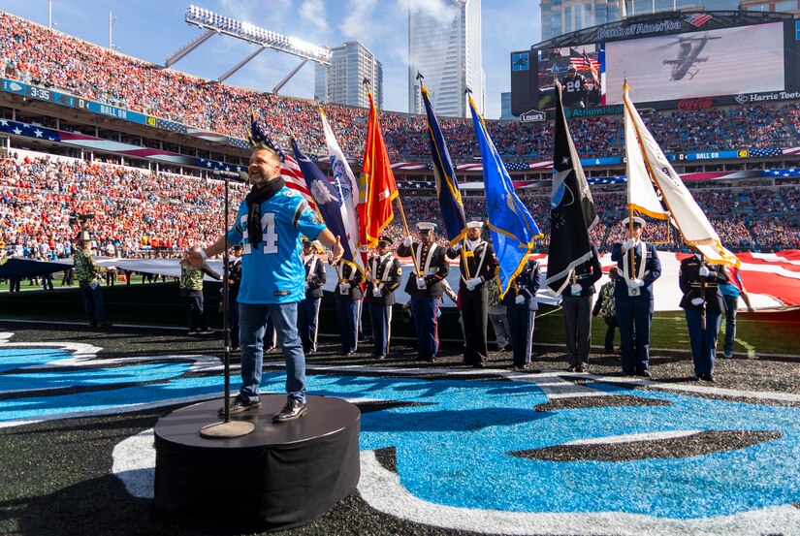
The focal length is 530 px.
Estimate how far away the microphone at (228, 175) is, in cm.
362.7
